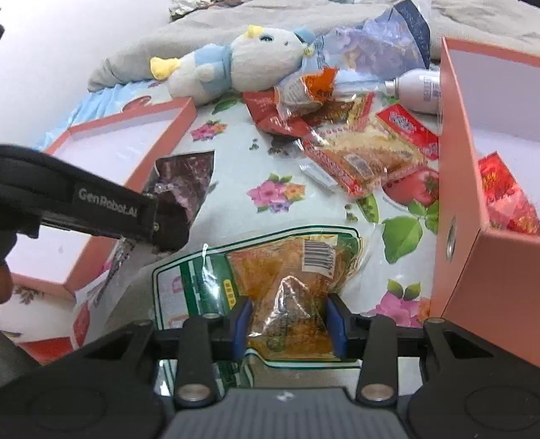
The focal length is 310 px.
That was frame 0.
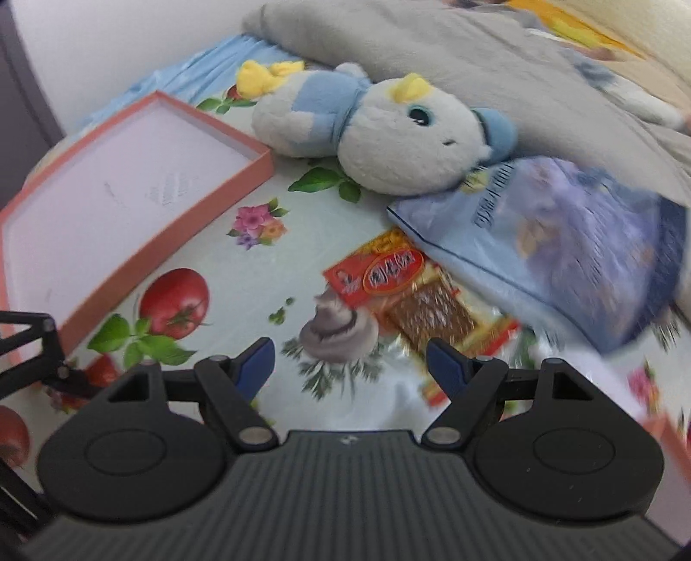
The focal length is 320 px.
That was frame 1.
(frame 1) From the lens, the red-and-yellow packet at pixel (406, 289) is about 241 millimeters away.
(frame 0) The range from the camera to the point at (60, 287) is 235 millimeters.
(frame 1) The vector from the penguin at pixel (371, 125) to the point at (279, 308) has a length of 165 millimeters.
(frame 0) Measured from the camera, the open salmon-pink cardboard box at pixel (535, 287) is 91 millimeters away.
